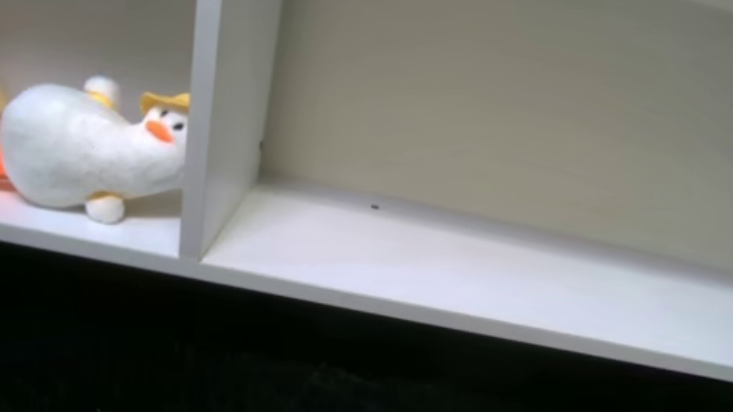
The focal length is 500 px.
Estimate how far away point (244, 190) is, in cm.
39.4
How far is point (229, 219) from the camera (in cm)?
35.4
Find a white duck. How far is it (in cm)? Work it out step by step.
Position in the image: (80, 158)
Edge pixels: (36, 203), (59, 86)
Apparent size = sqrt((59 - 36)**2 + (203 - 86)**2) = 119 px
Real size ~ 7.2 cm
Depth = focal length * real size / apparent size = 500 * 7.2 / 119 = 30.3 cm
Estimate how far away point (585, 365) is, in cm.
48.3
